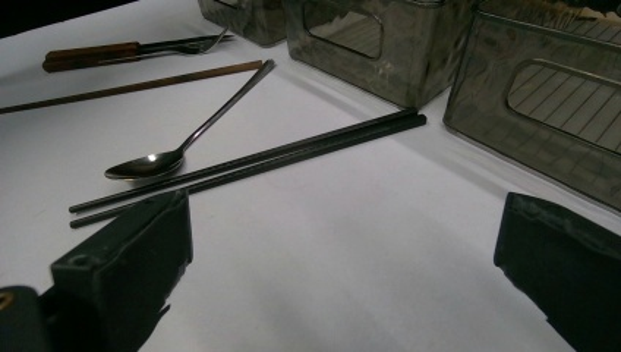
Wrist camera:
Point <469, 123> and point <135, 310> differ in depth, and the closer of them is point <135, 310>.
The scene depth at point <54, 179> is 22.3cm.
Point <175, 137> sits 24.3cm from the camera.
Of the pair point <532, 223> and point <399, 97>, the one farther out is point <399, 97>.
Along the camera's viewing axis, point <400, 19> is 20.1cm out.
